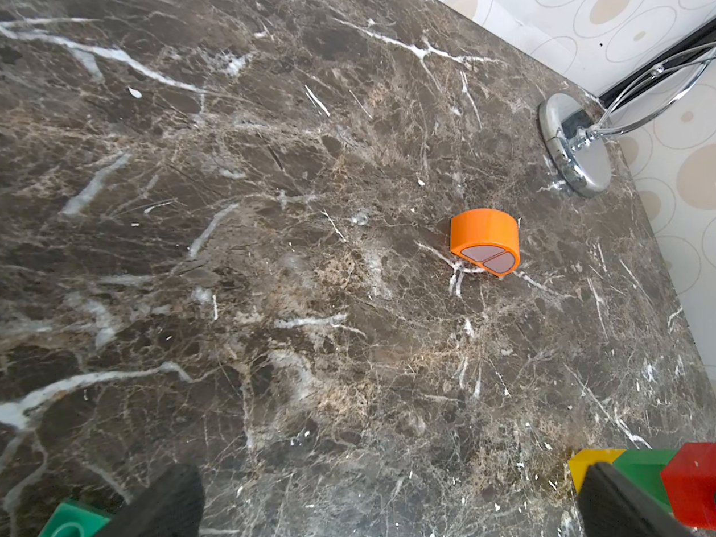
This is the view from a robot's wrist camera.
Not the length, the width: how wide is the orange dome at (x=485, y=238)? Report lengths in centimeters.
About 5.6 centimeters, judging by the image.
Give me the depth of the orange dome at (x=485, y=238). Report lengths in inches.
About 12.1 inches.
